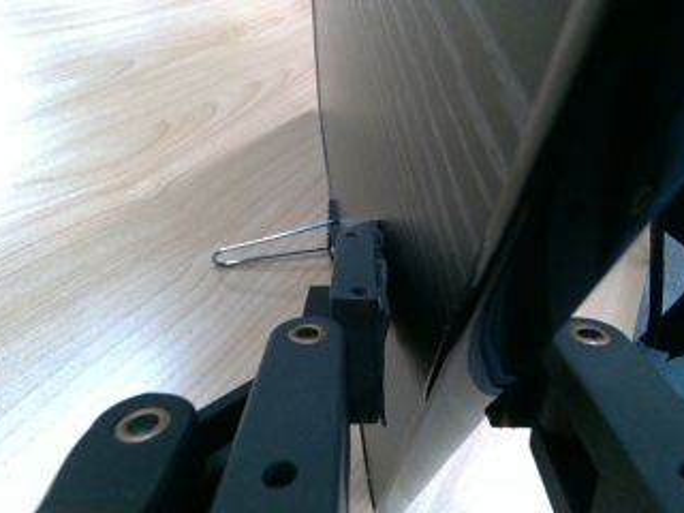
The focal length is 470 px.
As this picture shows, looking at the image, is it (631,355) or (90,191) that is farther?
(90,191)

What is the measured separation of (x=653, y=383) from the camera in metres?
0.062

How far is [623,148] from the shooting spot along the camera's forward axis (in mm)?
40

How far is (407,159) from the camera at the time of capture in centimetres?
8.7

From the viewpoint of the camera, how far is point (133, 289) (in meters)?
0.245

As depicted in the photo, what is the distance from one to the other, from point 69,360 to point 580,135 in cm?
23.6

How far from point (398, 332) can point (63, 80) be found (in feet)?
1.047

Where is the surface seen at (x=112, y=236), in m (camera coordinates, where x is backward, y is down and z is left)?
(-0.259, -0.011, 0.124)

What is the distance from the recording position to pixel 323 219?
1.025ft

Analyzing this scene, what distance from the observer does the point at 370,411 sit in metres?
0.088

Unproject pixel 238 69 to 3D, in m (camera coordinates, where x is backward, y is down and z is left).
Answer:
(-0.378, -0.150, 0.083)

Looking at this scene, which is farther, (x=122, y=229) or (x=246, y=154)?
(x=246, y=154)

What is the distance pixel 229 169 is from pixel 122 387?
154 millimetres

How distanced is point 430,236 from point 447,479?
0.661ft

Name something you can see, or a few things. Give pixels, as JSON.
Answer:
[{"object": "wire binder-clip handle", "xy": [272, 246]}]

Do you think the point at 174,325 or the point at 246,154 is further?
the point at 246,154

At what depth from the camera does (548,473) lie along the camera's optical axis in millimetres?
71

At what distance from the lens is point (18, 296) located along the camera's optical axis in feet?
0.744
